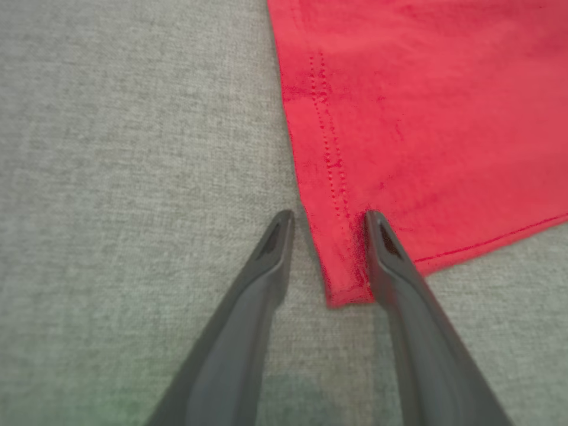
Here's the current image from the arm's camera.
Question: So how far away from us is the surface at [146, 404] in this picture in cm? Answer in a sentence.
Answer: From the viewpoint of this photo, the surface at [146, 404] is 7 cm away.

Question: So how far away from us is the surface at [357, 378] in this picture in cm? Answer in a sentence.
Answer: From the viewpoint of this photo, the surface at [357, 378] is 8 cm away.

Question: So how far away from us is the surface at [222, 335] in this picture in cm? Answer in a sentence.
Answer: From the viewpoint of this photo, the surface at [222, 335] is 7 cm away.

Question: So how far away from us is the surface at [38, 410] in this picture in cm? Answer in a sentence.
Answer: From the viewpoint of this photo, the surface at [38, 410] is 7 cm away.

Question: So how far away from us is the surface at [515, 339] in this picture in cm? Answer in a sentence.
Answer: From the viewpoint of this photo, the surface at [515, 339] is 9 cm away.

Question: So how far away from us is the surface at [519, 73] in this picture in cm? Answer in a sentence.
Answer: From the viewpoint of this photo, the surface at [519, 73] is 13 cm away.

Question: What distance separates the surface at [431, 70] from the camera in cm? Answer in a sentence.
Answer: The z-distance from the camera to the surface at [431, 70] is 13 cm.

